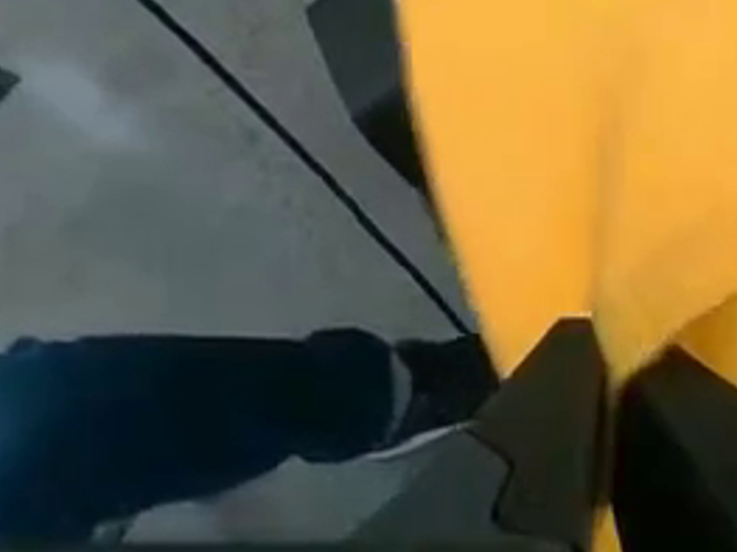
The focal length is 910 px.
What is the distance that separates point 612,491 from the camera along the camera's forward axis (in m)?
0.09

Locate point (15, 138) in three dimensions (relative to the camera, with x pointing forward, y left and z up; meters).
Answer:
(1.448, 0.523, 0.211)

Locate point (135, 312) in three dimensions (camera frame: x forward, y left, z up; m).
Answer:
(1.247, 0.294, -0.044)

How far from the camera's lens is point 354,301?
3.647 ft

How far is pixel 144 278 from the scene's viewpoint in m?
1.26

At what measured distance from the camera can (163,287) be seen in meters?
1.24

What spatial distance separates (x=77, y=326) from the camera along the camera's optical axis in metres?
1.28

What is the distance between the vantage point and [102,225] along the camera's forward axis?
4.326 feet

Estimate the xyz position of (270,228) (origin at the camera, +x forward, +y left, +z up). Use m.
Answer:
(1.197, 0.120, 0.063)

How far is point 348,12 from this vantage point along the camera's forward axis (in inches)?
9.60

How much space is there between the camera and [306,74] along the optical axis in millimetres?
1223

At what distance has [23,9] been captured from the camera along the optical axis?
154.1cm

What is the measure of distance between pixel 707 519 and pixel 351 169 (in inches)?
43.13

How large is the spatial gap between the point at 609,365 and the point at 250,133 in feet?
3.94
